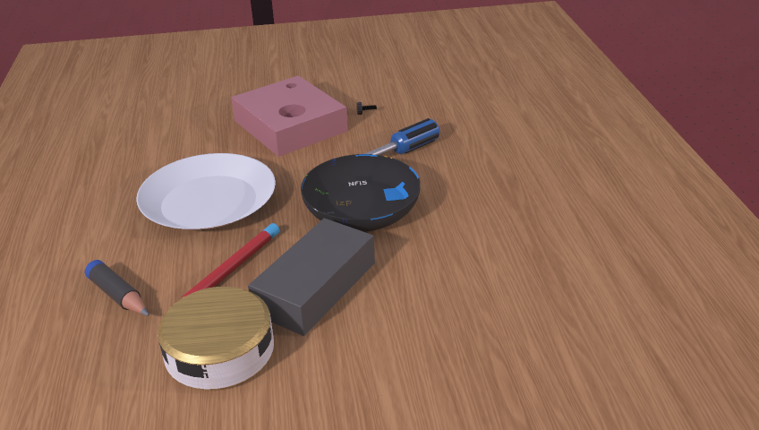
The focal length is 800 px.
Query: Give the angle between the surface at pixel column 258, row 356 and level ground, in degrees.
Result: 90 deg.
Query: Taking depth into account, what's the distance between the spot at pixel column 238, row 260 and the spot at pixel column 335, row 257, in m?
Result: 0.096 m.
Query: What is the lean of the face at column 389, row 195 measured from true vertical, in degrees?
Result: 90 deg.
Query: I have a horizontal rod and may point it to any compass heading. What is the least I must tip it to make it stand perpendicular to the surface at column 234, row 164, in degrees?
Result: 53 deg.
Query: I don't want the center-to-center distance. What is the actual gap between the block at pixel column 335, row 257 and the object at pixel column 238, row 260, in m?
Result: 0.047 m.
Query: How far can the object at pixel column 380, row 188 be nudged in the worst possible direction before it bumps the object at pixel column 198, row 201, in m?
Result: 0.029 m.
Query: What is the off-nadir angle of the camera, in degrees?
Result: 55 deg.
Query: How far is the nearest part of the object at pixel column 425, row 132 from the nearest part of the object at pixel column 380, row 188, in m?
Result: 0.010 m.
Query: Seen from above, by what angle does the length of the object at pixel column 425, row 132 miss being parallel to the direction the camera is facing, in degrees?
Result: 53 deg.
